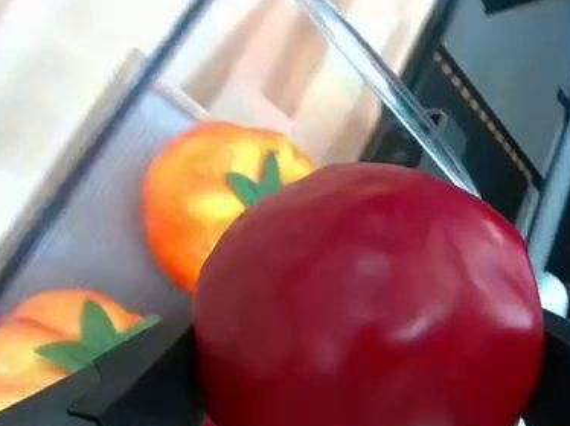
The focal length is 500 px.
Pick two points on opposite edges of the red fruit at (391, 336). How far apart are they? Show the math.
Actual span ≈ 5.7 cm
Endpoints: (195, 336), (543, 336)
Span in the image = 543 - 195 = 348 px
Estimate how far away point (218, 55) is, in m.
0.243
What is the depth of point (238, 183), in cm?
18.5
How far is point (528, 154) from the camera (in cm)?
205.0
